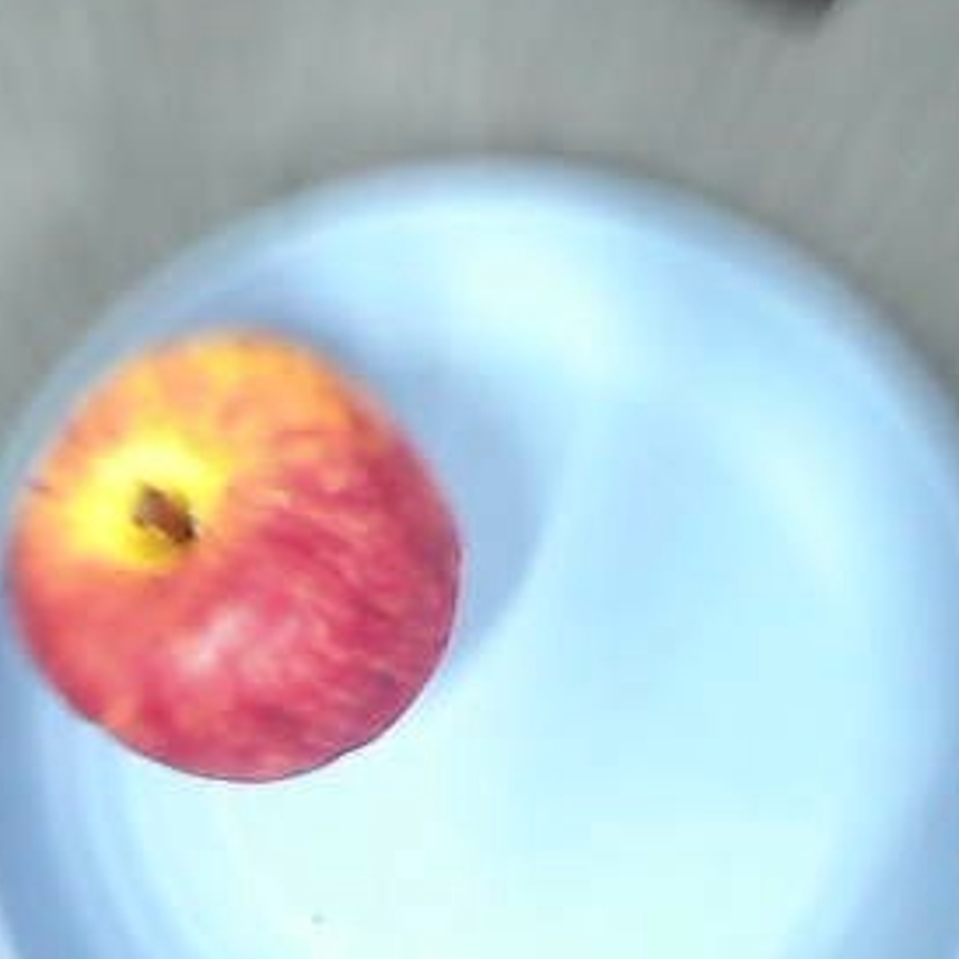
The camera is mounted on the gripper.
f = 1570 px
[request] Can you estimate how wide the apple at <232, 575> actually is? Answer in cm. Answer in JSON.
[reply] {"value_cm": 7.4}
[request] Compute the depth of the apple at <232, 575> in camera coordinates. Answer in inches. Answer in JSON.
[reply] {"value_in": 9.8}
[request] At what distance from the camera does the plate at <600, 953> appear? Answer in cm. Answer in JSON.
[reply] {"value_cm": 30.9}
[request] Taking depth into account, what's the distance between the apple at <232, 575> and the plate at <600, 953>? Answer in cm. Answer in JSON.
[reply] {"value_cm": 11.6}
